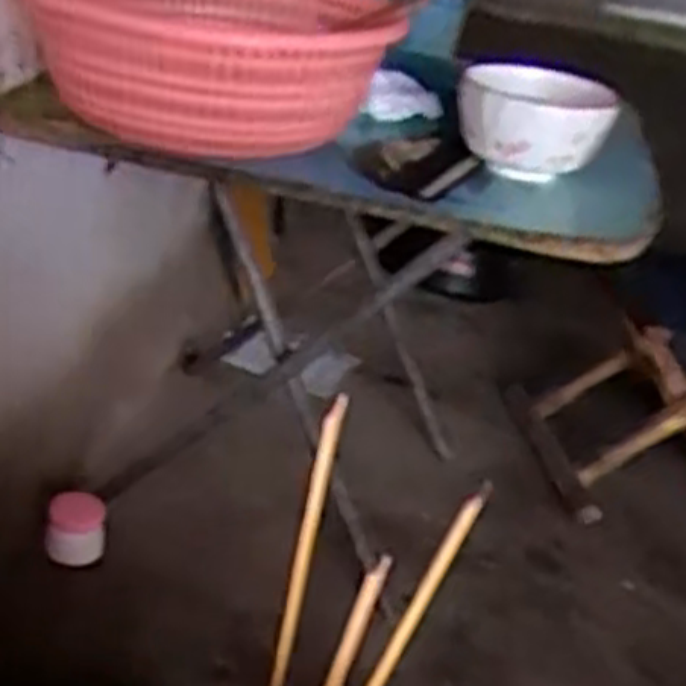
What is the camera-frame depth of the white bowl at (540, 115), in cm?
97.2
